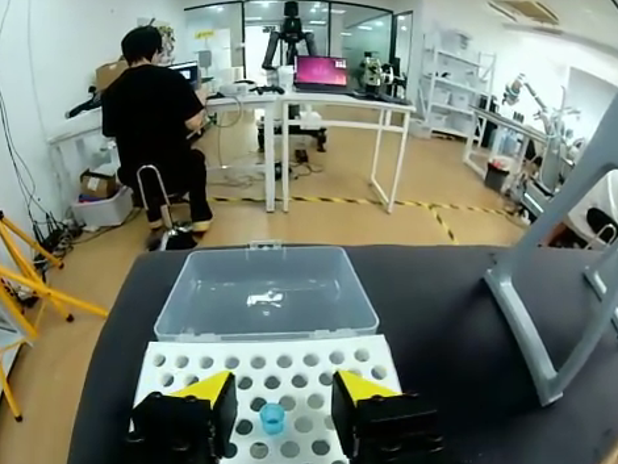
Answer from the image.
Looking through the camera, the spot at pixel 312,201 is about 193 centimetres away.
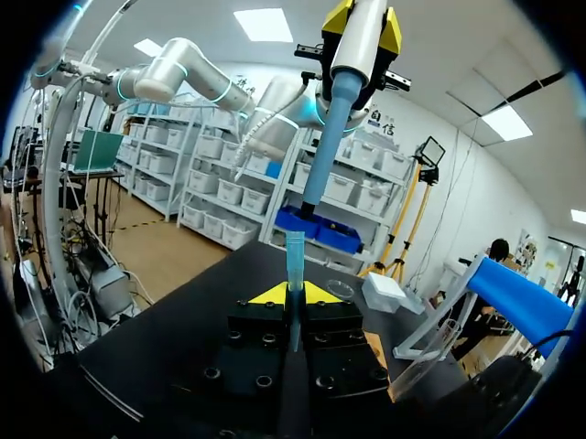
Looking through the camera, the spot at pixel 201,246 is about 197 centimetres away.
